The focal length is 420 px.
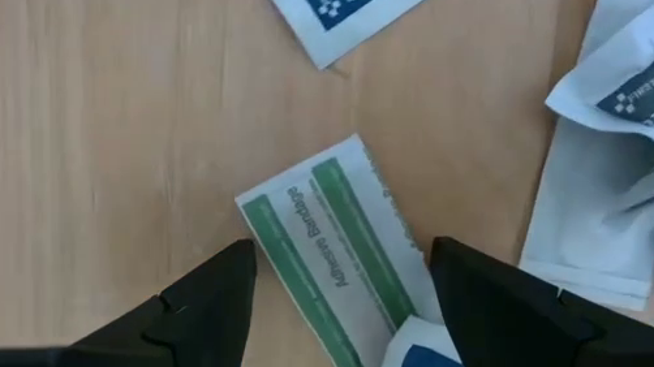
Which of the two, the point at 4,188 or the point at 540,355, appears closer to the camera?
the point at 540,355

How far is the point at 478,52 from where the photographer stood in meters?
0.096

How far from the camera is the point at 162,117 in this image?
96 millimetres

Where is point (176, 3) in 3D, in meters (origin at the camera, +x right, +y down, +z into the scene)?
(-0.033, -0.040, 0.091)

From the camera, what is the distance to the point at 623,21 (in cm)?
9.5

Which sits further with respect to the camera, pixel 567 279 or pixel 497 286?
pixel 567 279

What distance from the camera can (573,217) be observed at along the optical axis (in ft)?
0.340

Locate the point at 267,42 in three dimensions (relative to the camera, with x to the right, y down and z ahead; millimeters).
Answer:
(-13, -32, 93)

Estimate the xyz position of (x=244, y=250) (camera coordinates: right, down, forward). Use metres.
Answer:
(-0.019, 0.016, 0.097)

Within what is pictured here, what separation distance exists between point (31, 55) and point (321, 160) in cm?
7.1

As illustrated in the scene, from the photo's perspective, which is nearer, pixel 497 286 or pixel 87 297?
pixel 497 286

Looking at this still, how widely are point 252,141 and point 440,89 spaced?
0.147 ft

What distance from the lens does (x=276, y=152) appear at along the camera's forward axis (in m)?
0.099

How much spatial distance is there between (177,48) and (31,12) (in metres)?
0.034

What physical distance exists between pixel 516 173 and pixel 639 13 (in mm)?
42

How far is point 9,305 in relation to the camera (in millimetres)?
104

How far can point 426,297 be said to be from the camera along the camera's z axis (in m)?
0.108

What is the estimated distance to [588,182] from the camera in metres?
0.101

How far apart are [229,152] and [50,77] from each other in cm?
4.5

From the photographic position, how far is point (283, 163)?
9.9 cm

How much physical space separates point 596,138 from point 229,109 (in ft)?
0.276
